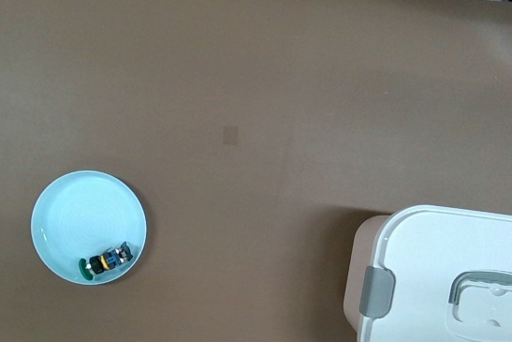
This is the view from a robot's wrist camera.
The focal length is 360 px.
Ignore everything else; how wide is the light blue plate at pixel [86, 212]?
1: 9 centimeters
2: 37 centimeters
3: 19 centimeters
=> 3
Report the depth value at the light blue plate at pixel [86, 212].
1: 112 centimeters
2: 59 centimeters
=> 2
